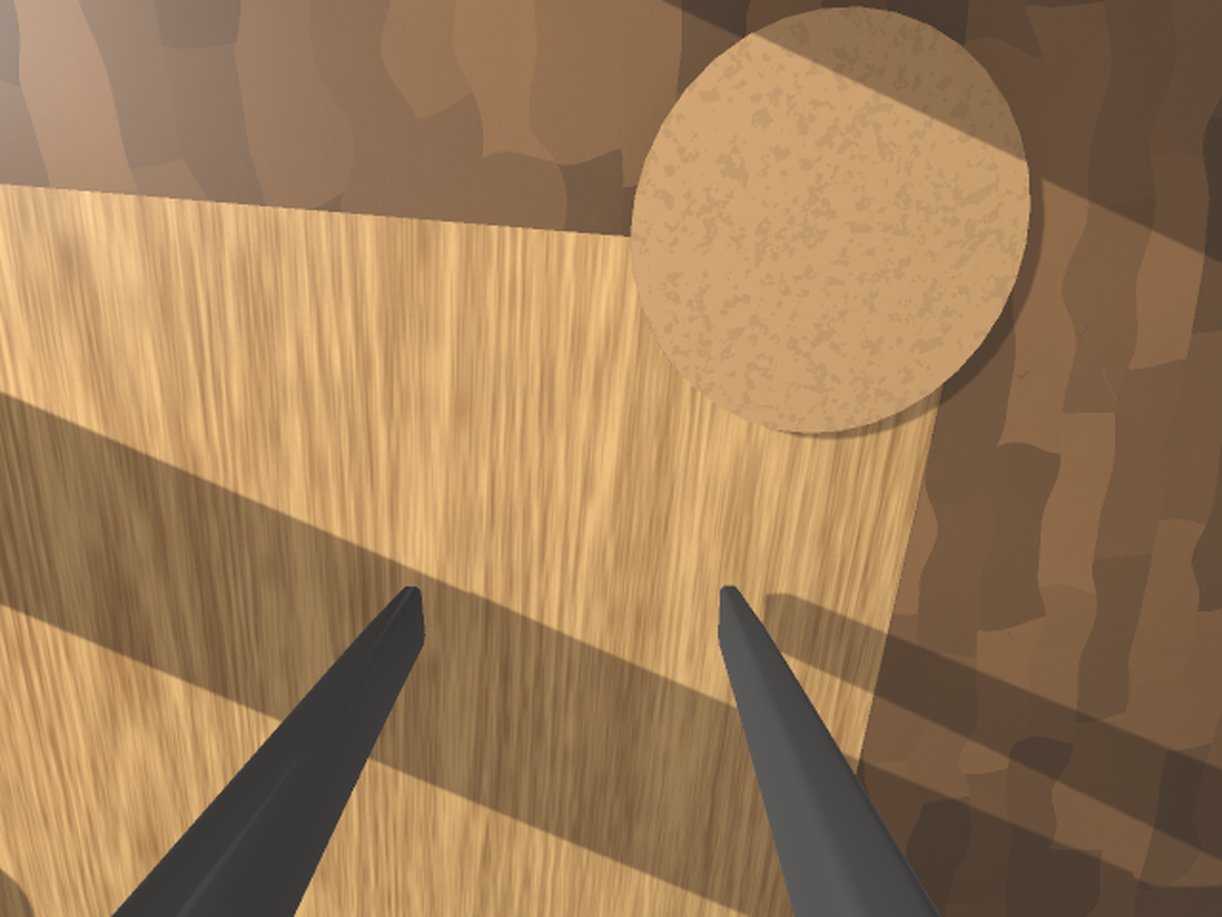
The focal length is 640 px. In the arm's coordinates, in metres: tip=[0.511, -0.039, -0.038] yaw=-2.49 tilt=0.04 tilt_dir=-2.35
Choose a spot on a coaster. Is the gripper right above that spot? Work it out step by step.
Coaster: at (831, 220)
Going straight down, the gripper lands at: (571, 597)
Error right in the picture ≈ 0.058 m
Error up in the picture ≈ 0.091 m
Picture right, in the arm's axes = (cos(yaw), sin(yaw)) = (cos(-2.49), sin(-2.49)) = (-0.795, -0.606)
Picture up, in the arm's axes = (-sin(yaw), cos(yaw)) = (0.606, -0.795)
Move = error right · picture right + error up · picture up = 0.058 · (-0.795, -0.606) + 0.091 · (0.606, -0.795) = (0.009, -0.107) m
New position = tip + move = (0.511, -0.039) + (0.009, -0.107) = (0.520, -0.146) m
Length of the move = √(0.009² + (-0.107)²) = 0.107 m
Lined up (within 0.02 m)? 0.107 ≥ 0.02, so no
